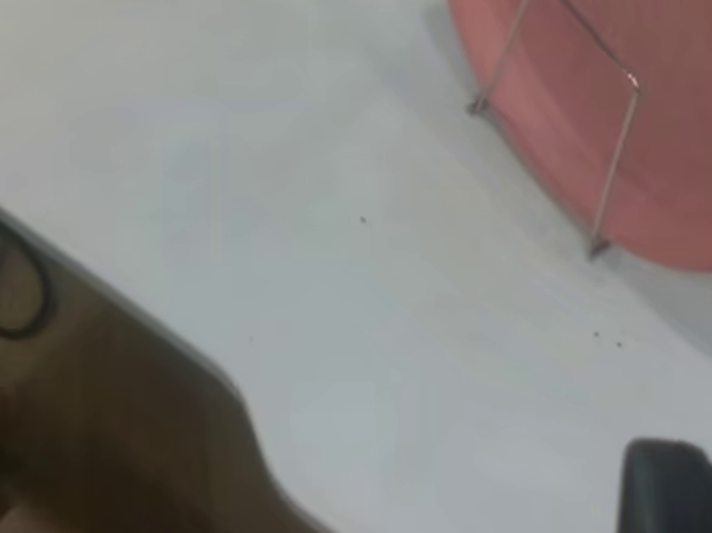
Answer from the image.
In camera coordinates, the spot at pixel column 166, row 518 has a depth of 124.2 cm.
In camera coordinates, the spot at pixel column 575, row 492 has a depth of 42.5 cm.
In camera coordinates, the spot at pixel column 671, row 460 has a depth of 11.8 cm.
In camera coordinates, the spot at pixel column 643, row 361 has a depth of 44.9 cm.
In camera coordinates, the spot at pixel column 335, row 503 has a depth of 42.0 cm.
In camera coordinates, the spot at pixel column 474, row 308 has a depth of 45.7 cm.
